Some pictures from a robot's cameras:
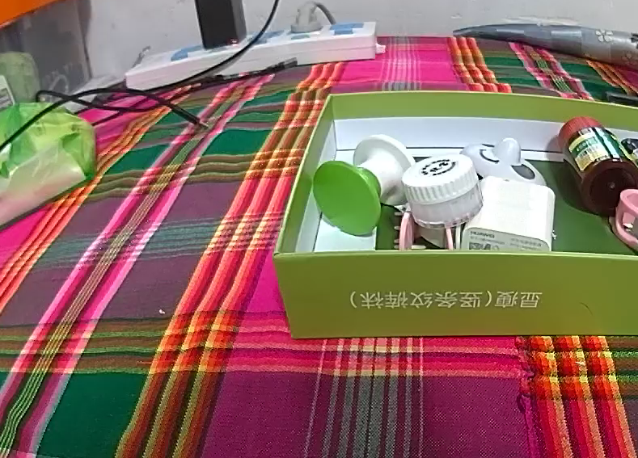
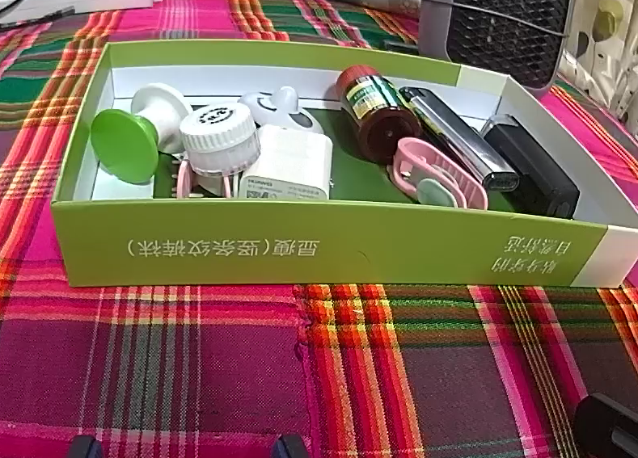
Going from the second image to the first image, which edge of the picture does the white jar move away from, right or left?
left
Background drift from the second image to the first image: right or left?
right
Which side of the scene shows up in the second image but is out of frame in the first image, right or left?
right
